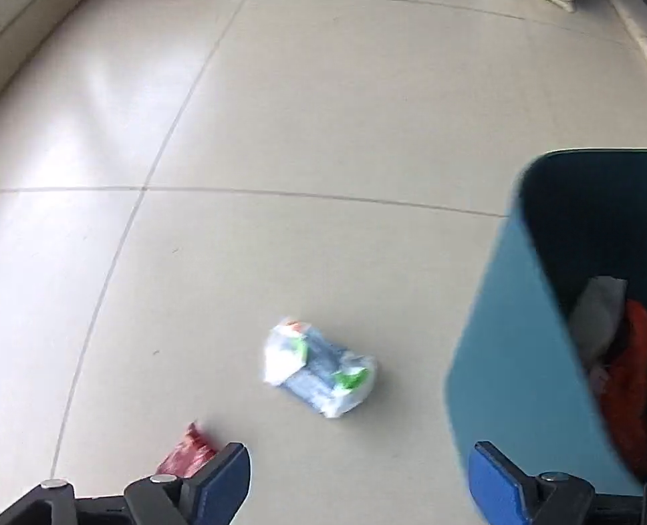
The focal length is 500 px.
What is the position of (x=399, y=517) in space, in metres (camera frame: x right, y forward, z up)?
(0.067, 0.405, -0.230)

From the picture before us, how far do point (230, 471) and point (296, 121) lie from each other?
2.087 ft

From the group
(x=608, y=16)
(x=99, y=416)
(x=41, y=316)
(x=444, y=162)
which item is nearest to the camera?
(x=99, y=416)

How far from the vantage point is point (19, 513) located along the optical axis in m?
0.073

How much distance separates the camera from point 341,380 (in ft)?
1.489

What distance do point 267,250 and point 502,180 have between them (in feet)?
1.063

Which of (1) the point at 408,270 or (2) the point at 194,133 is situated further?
(2) the point at 194,133

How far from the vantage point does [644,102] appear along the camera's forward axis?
0.760m

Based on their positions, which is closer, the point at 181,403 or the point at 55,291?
the point at 181,403

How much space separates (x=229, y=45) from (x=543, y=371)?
0.799m

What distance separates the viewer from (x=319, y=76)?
762 millimetres

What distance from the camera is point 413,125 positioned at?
0.694 m

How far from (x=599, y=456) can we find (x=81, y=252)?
594 millimetres

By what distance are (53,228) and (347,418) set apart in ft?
1.520

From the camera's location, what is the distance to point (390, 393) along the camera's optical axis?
1.550 feet

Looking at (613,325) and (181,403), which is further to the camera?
(181,403)

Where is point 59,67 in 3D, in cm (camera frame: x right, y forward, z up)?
(-52.8, 84.0, 40.6)

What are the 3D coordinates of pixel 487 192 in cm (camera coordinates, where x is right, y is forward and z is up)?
(21.1, 62.1, 9.5)

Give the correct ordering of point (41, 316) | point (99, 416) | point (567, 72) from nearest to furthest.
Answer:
point (99, 416) → point (41, 316) → point (567, 72)

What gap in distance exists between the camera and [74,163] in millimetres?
673

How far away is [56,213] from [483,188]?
57.9 centimetres

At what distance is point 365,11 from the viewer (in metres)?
0.890

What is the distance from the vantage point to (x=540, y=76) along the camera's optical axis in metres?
0.781
